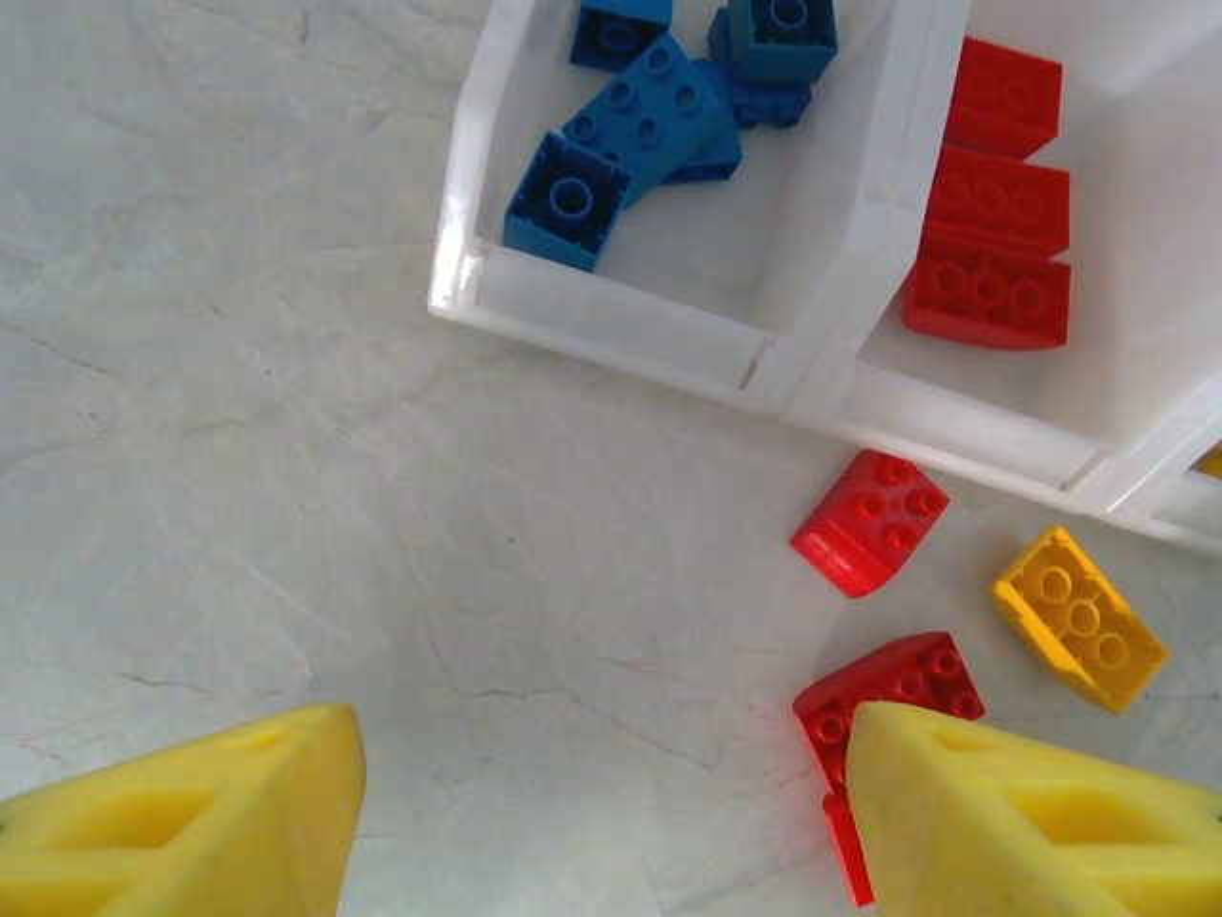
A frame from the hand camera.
Viewed upside down, would the red lego near (x=871, y=520) look higher in the photo than the blue brick near (x=562, y=214)?
Answer:
yes
From the camera's view, which of the two is not the rightmost: the red lego near (x=871, y=520) or the blue brick near (x=562, y=214)?
Answer:
the blue brick
Viewed from the camera, which direction does the red lego near (x=871, y=520) move if it trades places with the blue brick near (x=562, y=214): right or left?
Answer:
left
If the image were displayed upside down on a monitor, which of the yellow lego near (x=1054, y=593) or the blue brick near (x=562, y=214) would a viewer see further down the screen?
Answer:
the blue brick
